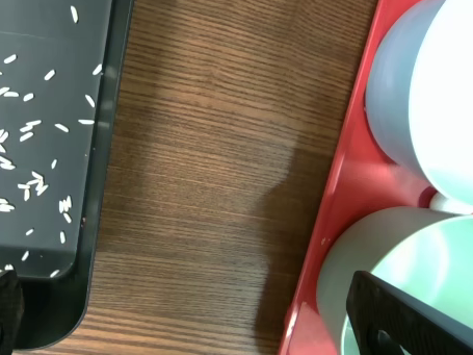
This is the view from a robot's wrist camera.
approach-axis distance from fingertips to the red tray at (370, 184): 4.4 in
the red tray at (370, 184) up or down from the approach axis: down
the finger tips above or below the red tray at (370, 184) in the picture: below
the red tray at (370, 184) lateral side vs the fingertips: right
